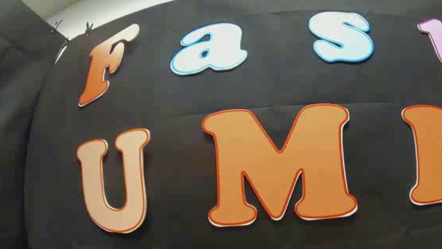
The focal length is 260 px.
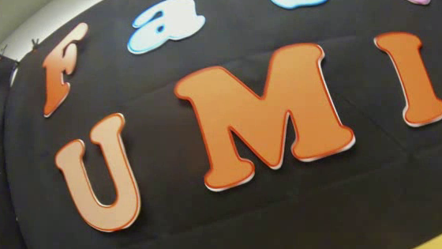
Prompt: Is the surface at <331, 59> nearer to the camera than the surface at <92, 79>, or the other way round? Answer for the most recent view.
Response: surface at <331, 59>

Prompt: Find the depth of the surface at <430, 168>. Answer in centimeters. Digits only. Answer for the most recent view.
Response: 46

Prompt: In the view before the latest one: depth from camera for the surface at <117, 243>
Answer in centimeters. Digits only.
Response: 60

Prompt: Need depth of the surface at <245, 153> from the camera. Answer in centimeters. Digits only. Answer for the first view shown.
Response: 58

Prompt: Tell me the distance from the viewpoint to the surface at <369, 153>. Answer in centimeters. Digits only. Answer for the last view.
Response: 50

